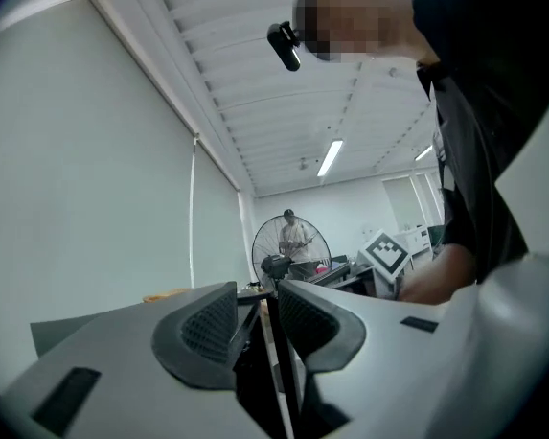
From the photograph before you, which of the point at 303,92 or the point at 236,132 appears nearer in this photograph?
the point at 303,92

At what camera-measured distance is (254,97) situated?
1.40 m

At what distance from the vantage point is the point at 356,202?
3.69 metres

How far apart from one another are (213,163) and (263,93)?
114.9 centimetres

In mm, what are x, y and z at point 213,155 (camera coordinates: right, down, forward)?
(-858, -903, 1812)

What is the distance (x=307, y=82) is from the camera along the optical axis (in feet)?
4.29

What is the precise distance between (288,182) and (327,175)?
1062 millimetres

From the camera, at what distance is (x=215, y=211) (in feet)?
5.72

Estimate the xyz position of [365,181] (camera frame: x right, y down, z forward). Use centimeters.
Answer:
(265.0, -105.8, 378.8)

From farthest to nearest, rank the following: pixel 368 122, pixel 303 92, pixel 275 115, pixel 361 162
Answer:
pixel 361 162
pixel 368 122
pixel 275 115
pixel 303 92

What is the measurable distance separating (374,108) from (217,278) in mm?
3327

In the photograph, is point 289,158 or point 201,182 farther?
point 289,158

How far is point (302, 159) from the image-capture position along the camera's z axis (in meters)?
2.94

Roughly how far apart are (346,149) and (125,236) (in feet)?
11.67

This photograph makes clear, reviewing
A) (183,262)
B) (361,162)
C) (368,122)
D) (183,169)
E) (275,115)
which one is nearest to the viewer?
(183,262)

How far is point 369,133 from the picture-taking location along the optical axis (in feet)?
7.58

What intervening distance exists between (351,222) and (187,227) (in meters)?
3.71

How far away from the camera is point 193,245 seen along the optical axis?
1.17m

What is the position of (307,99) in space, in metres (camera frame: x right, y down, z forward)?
(0.467, -1.574, 1.547)

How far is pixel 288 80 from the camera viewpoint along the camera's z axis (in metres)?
1.25

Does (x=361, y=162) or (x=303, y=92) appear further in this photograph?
(x=361, y=162)

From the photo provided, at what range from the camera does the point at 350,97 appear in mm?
1541

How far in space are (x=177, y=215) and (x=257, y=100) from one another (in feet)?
5.34
